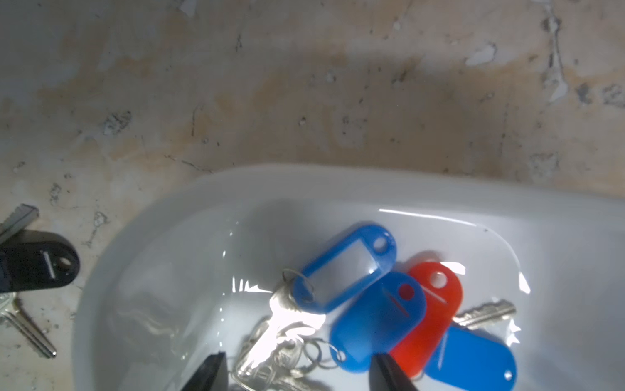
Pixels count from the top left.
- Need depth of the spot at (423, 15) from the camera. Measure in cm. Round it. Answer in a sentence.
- I'd estimate 10 cm.
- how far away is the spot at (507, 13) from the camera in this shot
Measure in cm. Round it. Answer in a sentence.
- It's roughly 10 cm from the lens.
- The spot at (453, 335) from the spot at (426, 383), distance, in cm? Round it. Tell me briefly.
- Roughly 3 cm in a straight line.
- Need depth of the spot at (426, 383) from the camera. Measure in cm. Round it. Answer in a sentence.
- I'd say 13 cm.
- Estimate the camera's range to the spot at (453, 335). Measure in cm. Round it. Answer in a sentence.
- It's roughly 12 cm from the lens.
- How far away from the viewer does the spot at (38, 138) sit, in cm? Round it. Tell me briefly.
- 12 cm.
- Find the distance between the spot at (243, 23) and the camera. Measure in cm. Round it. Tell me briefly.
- 11 cm from the camera.
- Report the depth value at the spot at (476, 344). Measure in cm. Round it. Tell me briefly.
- 12 cm, roughly.
